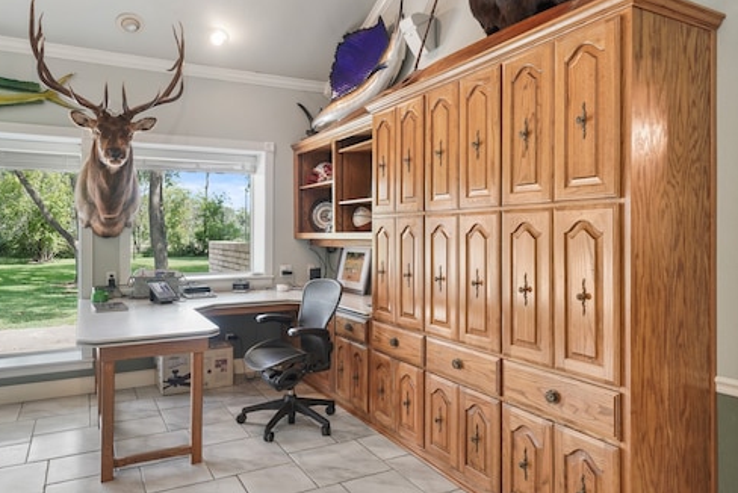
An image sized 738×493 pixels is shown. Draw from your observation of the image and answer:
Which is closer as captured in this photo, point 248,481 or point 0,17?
point 248,481

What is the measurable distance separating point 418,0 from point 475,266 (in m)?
2.42

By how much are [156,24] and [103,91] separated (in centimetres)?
74

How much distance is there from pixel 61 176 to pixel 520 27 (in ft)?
12.9

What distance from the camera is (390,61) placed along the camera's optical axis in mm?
3792

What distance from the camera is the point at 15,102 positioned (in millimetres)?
3752

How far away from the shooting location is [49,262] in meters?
4.25

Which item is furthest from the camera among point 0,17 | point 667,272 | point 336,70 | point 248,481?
point 336,70

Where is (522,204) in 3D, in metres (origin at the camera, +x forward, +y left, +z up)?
(2.35, -0.71, 0.20)

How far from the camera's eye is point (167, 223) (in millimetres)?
4655

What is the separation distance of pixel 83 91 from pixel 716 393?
4.65m

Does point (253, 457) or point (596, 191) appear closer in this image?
point (596, 191)

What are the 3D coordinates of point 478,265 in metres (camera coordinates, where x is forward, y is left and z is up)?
(2.63, -0.56, -0.09)

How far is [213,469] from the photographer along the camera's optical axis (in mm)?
2918

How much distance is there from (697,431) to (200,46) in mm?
4284

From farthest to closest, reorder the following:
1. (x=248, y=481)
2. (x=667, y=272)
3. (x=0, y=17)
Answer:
(x=0, y=17) → (x=248, y=481) → (x=667, y=272)

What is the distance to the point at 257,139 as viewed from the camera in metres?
4.79

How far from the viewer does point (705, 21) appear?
206cm

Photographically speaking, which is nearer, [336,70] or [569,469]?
[569,469]

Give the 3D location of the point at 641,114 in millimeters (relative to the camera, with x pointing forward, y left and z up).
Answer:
(1921, -1024, 501)

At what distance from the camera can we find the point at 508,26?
2.67m

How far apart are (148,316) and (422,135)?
2151 mm

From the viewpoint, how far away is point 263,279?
4.90 meters
